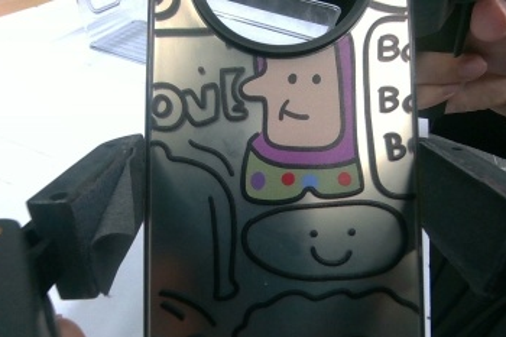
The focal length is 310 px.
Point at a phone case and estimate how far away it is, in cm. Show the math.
Position in the image: (282, 232)
Edge pixels: (148, 173), (414, 173)
Apparent size = 414 − 148 = 266 px
Actual size ≈ 7.6 cm
Distance from the camera = focal length × actual size / apparent size = 310 × 7.6 / 266 = 8.9 cm
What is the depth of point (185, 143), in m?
0.090
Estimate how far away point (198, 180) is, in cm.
8.9
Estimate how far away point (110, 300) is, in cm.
16.5
